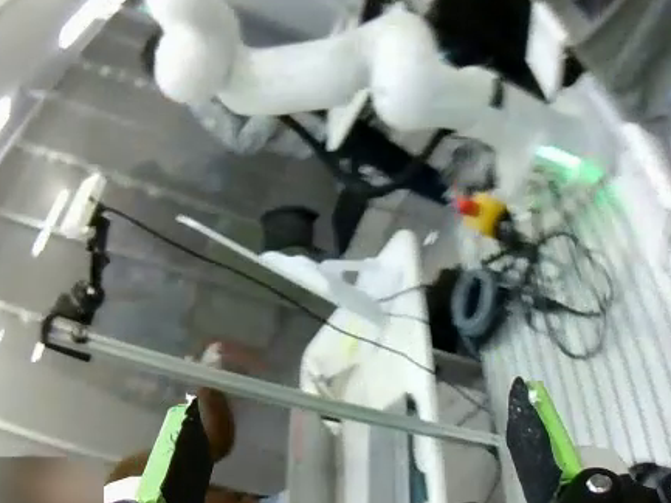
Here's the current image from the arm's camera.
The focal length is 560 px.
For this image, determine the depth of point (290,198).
about 4124 mm
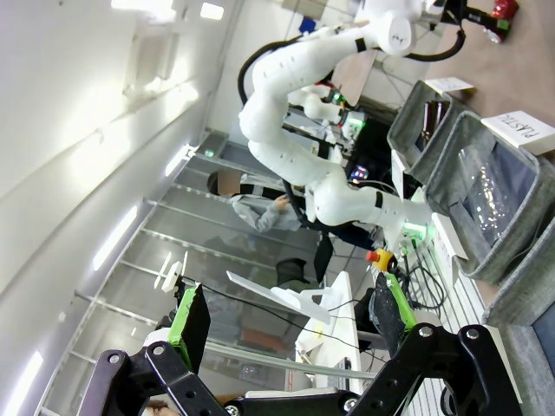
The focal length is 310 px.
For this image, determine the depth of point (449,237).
about 526 mm
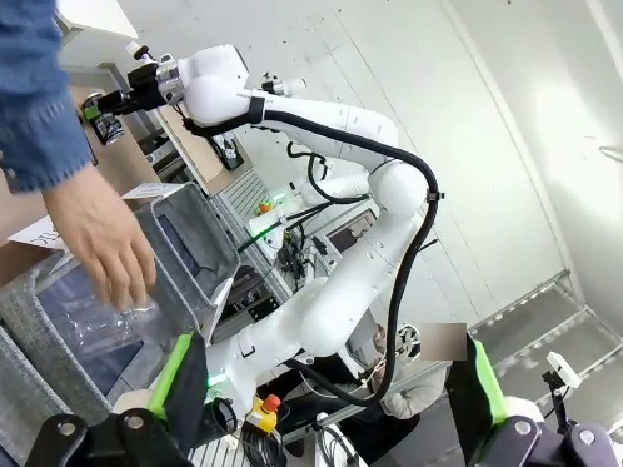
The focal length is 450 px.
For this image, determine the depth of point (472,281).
about 3779 mm
